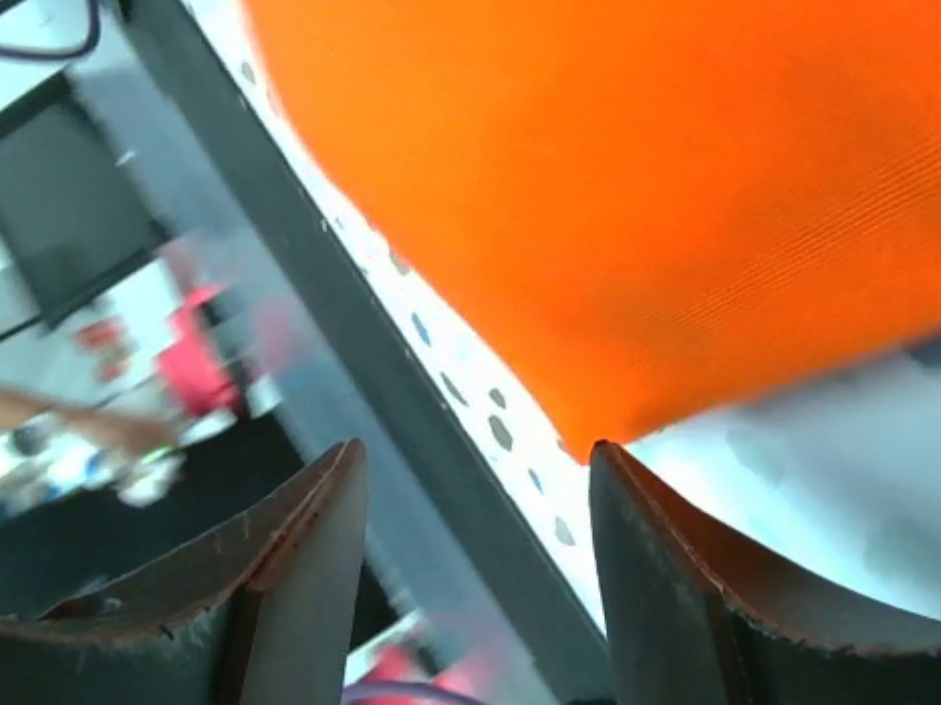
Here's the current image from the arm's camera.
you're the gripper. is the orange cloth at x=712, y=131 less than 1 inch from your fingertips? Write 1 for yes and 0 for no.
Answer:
0
